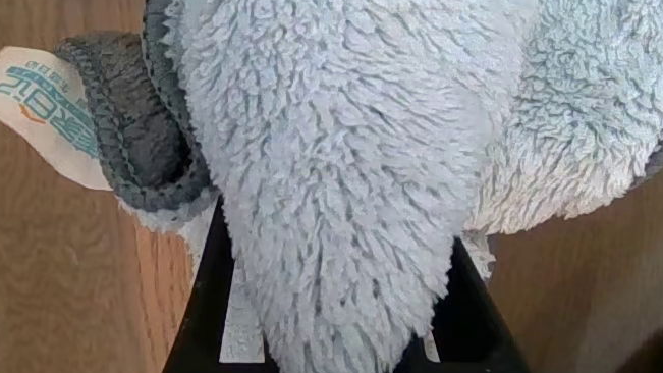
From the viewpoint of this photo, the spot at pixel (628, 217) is 449 mm away.
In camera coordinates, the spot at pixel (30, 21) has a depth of 393 mm.
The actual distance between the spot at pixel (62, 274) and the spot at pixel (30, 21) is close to 180 mm.
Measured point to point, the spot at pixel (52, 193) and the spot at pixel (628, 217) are 384 mm apart.
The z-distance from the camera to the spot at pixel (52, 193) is 438 mm.
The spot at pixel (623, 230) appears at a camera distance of 452 mm.
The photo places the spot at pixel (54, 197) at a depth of 438 mm.
